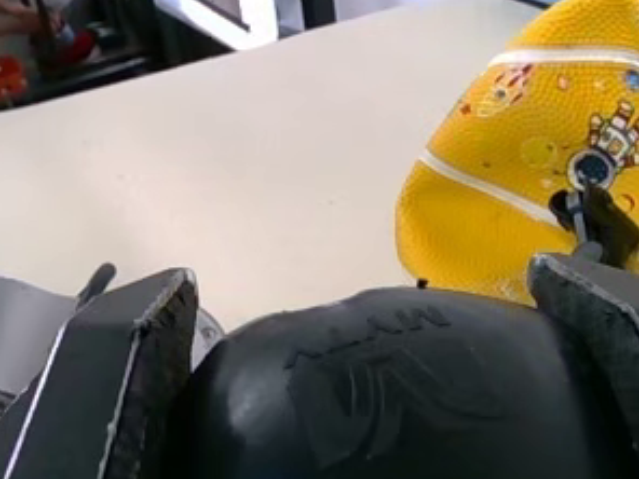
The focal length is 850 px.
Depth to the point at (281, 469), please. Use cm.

approx. 6.8 cm

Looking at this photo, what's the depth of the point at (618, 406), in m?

approx. 0.074 m

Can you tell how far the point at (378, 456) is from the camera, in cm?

approx. 6.8 cm

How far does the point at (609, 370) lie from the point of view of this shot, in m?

approx. 0.076 m

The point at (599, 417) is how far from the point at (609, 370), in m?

approx. 0.005 m

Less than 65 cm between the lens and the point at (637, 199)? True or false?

true

